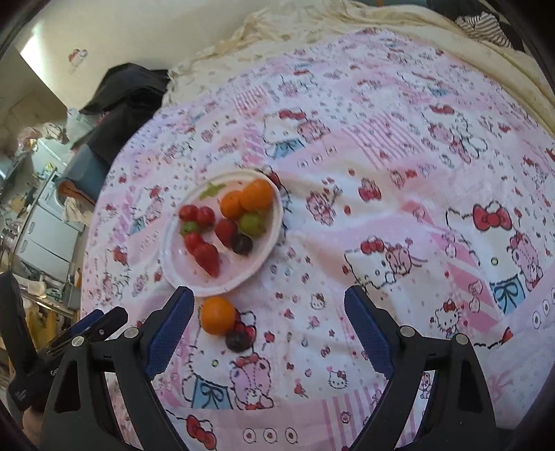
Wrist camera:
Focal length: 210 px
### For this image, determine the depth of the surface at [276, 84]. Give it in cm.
43.1cm

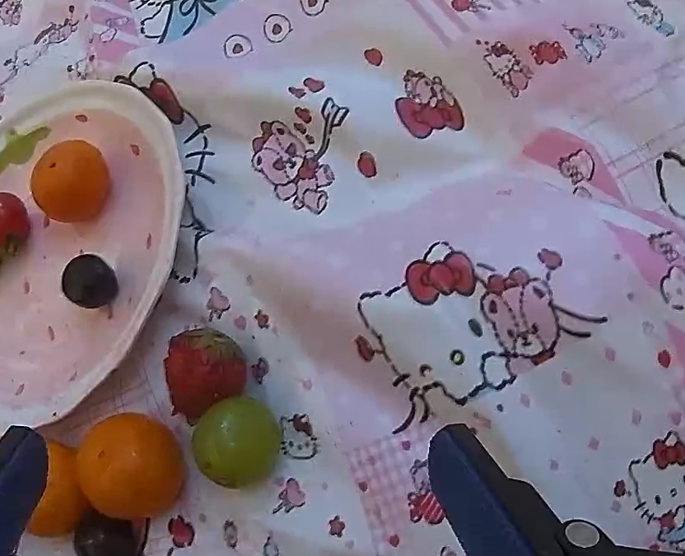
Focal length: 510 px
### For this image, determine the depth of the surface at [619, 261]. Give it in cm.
14.2cm

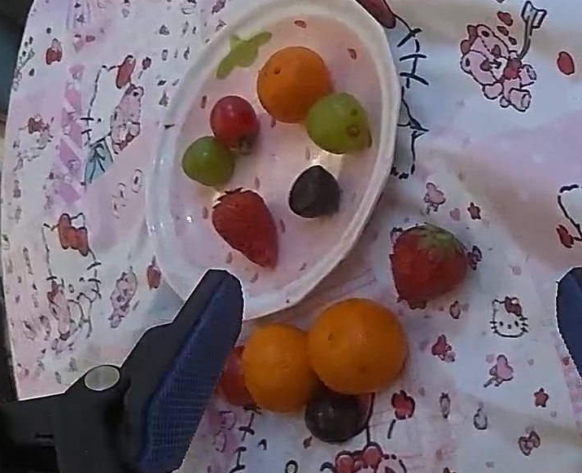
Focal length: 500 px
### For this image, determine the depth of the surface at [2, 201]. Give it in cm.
51.1cm

